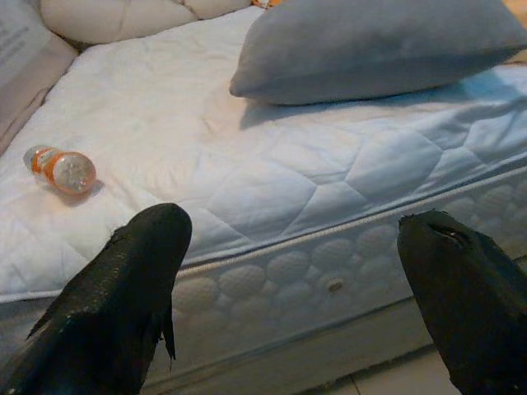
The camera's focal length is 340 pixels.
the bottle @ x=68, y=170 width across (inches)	1.9
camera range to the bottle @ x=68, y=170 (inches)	17.4
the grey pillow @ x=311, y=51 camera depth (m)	0.468
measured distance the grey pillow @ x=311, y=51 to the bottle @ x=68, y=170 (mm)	361
